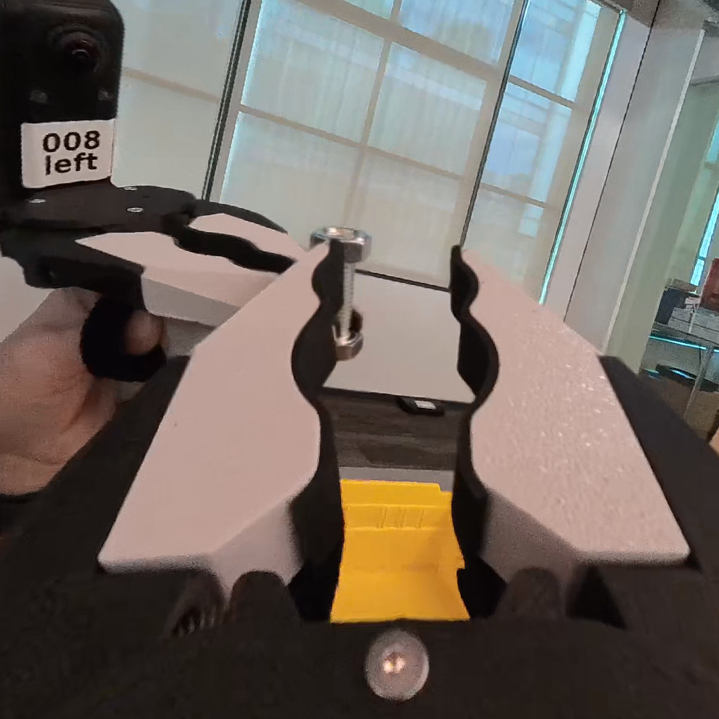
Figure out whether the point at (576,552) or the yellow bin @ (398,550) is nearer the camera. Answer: point at (576,552)
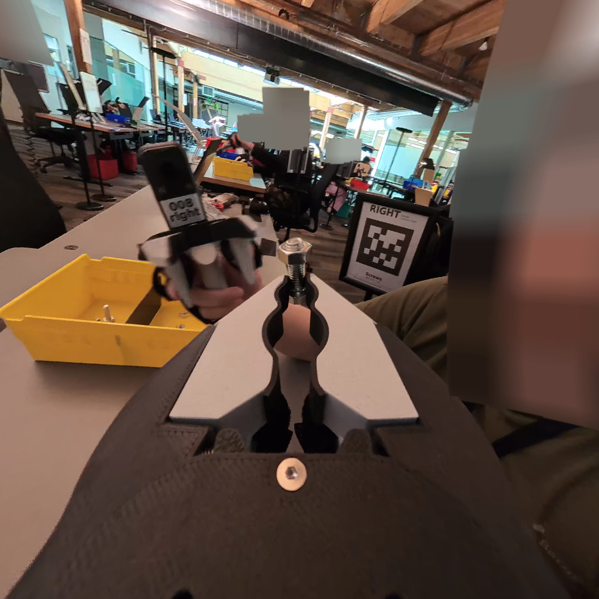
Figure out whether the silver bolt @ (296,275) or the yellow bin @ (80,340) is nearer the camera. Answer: silver bolt
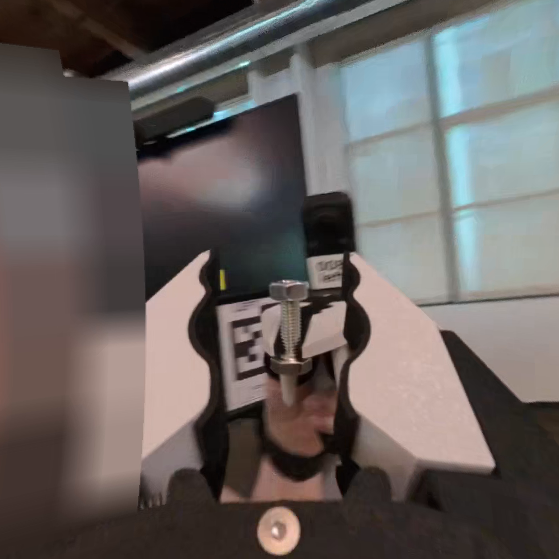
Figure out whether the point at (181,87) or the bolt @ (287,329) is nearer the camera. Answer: bolt @ (287,329)
